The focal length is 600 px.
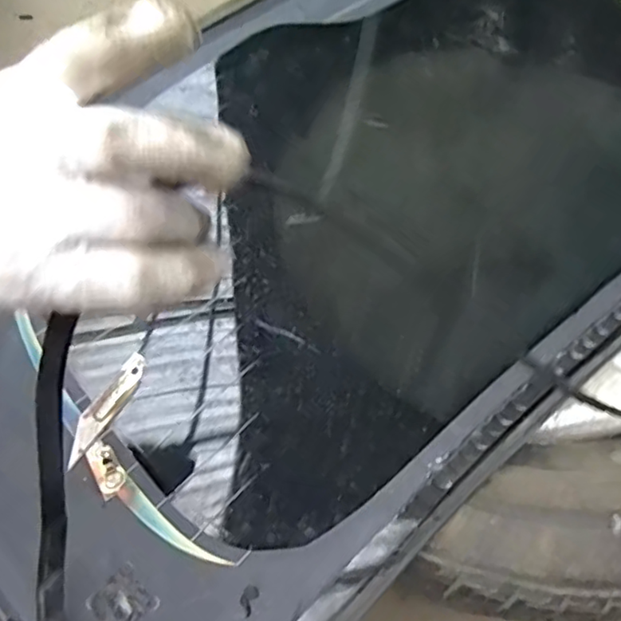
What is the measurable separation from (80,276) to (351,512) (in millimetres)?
260

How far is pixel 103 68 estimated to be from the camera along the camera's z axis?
18.3 centimetres

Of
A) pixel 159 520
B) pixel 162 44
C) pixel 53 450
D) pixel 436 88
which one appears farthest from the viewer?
pixel 436 88

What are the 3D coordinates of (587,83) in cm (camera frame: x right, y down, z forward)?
(25.5, -21.4, 57.0)

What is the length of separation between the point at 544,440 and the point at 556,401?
0.122 feet

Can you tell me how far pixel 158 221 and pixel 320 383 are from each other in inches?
9.73

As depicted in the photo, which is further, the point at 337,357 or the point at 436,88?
the point at 436,88

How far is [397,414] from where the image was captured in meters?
0.431

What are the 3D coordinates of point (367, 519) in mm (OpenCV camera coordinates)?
(33, 128, 394)

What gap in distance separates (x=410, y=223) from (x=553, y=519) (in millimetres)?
231

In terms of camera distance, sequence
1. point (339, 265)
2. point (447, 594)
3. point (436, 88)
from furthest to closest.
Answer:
point (436, 88) → point (339, 265) → point (447, 594)

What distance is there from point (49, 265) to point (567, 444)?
39.6cm

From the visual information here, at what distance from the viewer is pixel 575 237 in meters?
0.505

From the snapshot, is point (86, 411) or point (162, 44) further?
point (86, 411)

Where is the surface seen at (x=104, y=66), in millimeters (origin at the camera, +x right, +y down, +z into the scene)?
(-67, -80, 182)

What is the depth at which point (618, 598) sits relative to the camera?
16.24 inches

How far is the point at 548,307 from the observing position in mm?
475

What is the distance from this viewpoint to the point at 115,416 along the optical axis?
0.390m

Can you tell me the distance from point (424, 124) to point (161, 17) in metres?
0.392

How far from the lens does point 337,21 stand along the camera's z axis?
56.8 centimetres

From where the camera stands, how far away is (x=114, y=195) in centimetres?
19.9

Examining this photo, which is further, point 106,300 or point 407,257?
point 407,257

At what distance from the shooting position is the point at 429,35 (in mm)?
570
